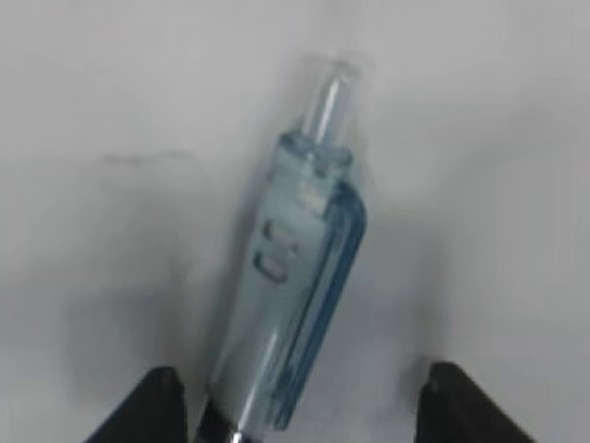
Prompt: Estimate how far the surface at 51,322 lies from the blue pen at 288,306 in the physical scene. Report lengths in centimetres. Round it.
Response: Approximately 4 cm.

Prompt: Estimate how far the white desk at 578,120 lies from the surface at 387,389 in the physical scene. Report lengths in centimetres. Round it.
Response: Approximately 5 cm.

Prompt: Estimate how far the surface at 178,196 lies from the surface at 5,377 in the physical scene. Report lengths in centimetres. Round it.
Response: Approximately 5 cm.

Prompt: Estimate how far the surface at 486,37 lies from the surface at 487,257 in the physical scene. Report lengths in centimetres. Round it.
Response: Approximately 3 cm.

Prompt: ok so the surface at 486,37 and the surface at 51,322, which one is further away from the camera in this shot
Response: The surface at 51,322.

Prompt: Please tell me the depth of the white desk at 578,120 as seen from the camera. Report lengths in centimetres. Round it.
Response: Approximately 11 cm.

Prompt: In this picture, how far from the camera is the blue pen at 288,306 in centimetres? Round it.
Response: Approximately 11 cm.

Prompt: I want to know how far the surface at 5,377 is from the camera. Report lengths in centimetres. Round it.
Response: Approximately 13 cm.

